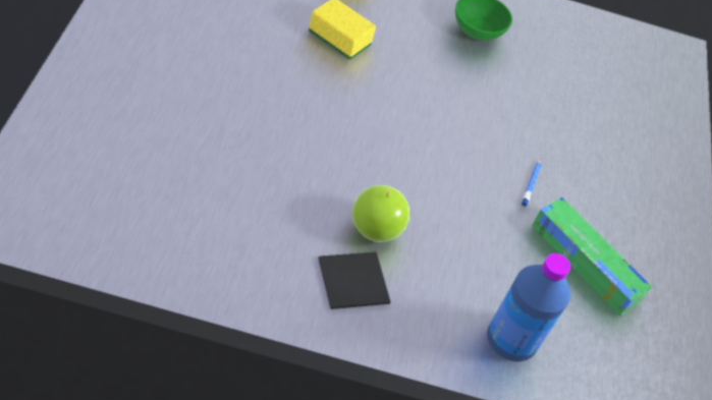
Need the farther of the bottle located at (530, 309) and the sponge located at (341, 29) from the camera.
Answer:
Probably the sponge.
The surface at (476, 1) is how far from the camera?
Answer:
Looks like 1.66 m.
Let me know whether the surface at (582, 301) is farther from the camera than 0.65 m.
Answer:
Yes
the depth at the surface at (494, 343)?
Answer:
1.24 m or so.
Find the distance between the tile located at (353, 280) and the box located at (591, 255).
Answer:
Approximately 0.33 m.
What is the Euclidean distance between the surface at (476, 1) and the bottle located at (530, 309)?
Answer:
Around 0.68 m.
